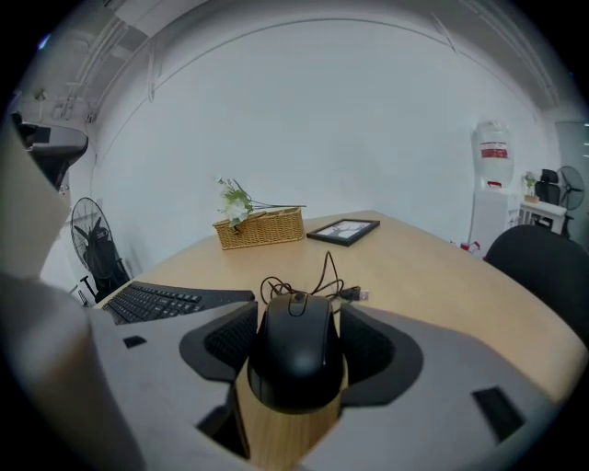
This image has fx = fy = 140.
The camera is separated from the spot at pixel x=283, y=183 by 68.2 centimetres.
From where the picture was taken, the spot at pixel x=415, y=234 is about 30.7 centimetres away.
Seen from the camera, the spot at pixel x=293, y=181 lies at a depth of 67.5 centimetres.
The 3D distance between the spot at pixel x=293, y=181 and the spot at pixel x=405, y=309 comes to 67.1 centimetres.
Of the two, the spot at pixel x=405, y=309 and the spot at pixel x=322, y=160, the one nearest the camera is the spot at pixel x=405, y=309.
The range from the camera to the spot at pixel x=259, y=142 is 62.7 centimetres.
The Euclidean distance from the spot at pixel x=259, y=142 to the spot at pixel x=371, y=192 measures 62.9 centimetres.
